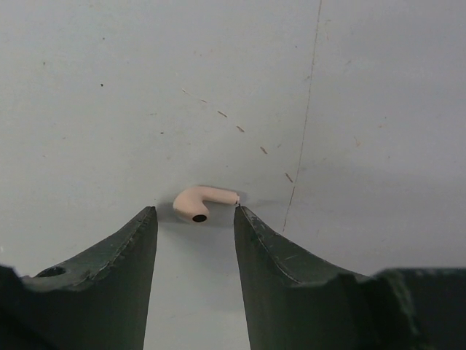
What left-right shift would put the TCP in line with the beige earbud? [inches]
0.1 inches left

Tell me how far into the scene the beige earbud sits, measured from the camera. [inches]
5.9 inches

